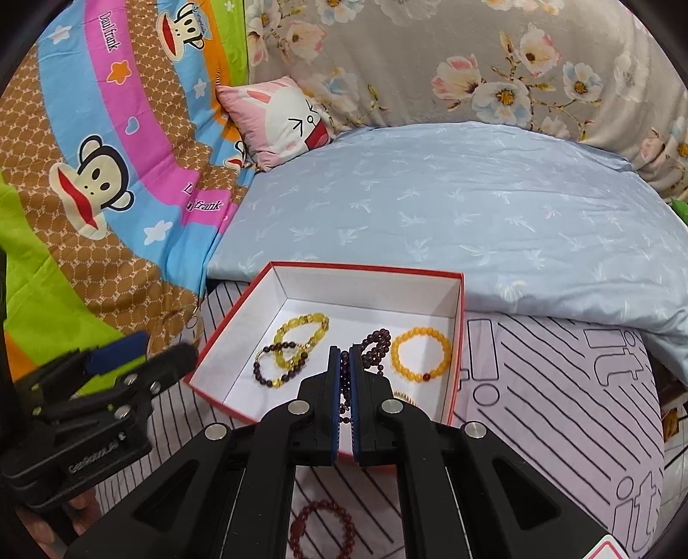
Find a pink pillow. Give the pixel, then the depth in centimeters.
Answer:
[278, 116], 71.3 centimeters

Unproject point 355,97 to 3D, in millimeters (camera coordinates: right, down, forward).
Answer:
(37, -718, 811)

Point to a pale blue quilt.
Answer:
[472,206]

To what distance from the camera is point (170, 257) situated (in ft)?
1.378

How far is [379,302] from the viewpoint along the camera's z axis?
1.008ft

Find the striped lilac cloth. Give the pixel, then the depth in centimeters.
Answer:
(537,429), 16.8 centimeters

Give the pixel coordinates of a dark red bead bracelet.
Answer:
(321, 532)

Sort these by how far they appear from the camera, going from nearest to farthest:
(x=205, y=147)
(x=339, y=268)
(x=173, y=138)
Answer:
(x=339, y=268)
(x=173, y=138)
(x=205, y=147)

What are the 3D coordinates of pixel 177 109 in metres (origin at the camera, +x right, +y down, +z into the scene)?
(-0.433, -0.465, 0.468)

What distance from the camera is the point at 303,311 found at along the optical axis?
1.123 feet

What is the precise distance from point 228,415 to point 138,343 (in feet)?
0.447

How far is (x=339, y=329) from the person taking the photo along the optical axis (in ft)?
1.011

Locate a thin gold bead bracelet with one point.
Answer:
(404, 395)

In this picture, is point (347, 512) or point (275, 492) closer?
point (275, 492)

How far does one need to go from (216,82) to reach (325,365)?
0.882 m

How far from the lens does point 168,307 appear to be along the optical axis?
15.89 inches

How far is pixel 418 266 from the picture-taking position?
1.025 feet

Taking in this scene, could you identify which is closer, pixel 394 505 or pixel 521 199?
pixel 394 505

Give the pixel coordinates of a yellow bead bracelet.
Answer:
[301, 332]

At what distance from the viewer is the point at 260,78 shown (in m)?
0.731

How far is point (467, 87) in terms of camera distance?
0.647 metres

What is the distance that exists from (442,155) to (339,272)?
518 mm

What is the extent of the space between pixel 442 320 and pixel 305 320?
0.163m
